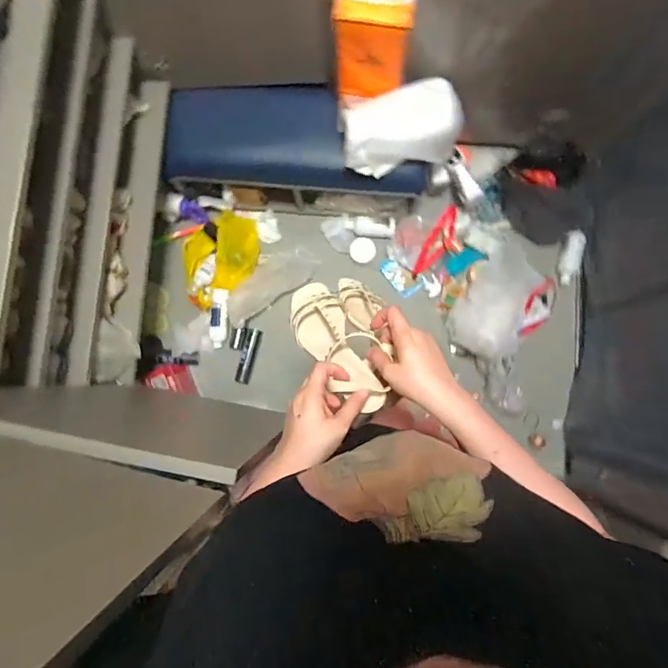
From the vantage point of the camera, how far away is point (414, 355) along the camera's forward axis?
1.623 ft

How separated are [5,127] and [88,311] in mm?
414

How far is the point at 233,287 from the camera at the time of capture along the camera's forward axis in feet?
4.70

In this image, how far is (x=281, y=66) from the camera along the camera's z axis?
4.246 feet

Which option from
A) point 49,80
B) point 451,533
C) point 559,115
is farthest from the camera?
point 559,115

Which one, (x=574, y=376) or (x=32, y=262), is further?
(x=574, y=376)

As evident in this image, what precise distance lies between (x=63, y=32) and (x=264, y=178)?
684mm

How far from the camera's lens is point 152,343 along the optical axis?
146.1 centimetres

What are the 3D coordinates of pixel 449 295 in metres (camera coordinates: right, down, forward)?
(0.384, -0.127, 1.437)

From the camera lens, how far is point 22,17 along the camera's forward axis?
0.76m

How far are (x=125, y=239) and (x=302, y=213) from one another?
58.2cm

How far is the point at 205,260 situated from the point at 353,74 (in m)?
0.71

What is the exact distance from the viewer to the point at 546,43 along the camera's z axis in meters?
1.25

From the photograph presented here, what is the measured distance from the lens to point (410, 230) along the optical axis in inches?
57.13

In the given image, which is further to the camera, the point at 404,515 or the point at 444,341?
the point at 444,341

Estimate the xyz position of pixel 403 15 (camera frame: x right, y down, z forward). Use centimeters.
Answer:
(15.4, -70.1, 95.3)

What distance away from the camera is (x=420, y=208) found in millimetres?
1502

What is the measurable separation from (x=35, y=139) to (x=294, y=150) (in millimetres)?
815

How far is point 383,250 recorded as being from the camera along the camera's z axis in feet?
4.87

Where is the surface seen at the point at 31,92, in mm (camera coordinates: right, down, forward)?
(-546, -436, 781)

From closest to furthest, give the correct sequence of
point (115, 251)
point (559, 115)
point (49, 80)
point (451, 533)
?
1. point (451, 533)
2. point (49, 80)
3. point (115, 251)
4. point (559, 115)

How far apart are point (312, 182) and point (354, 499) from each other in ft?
4.34

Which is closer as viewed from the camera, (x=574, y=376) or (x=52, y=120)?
(x=52, y=120)
